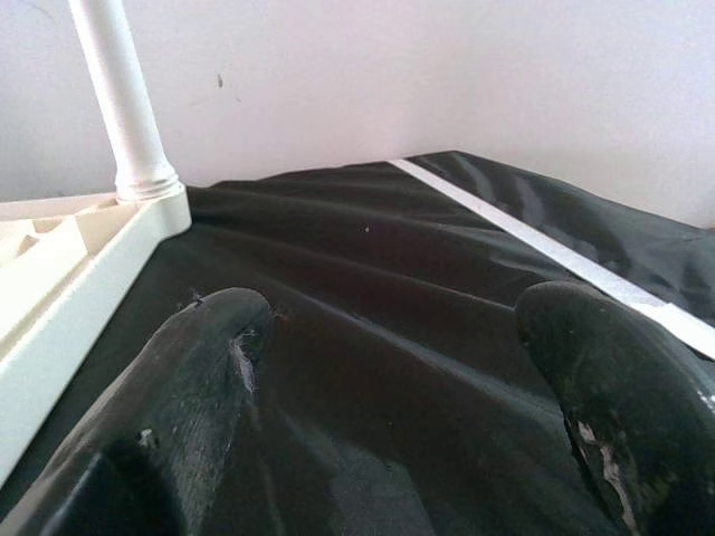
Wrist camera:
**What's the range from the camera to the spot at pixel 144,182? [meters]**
~0.387 m

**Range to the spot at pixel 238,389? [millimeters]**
~80 mm

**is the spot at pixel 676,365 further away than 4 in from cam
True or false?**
False

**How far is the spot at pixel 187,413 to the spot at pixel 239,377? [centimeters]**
~1.7 cm

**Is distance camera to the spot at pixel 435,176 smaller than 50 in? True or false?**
True

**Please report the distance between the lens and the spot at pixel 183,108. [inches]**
~21.2 in

